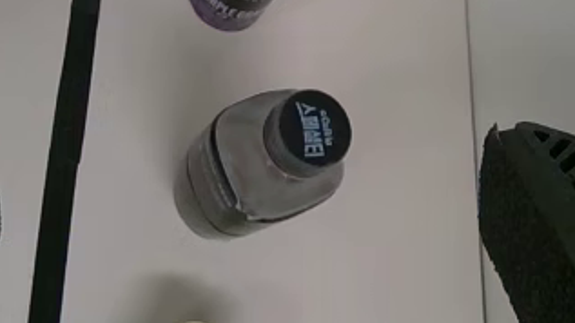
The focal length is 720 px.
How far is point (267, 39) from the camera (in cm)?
53.4
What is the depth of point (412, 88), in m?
0.569
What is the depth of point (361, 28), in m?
0.569
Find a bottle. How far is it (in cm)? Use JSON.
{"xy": [265, 164], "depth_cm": 34.9}
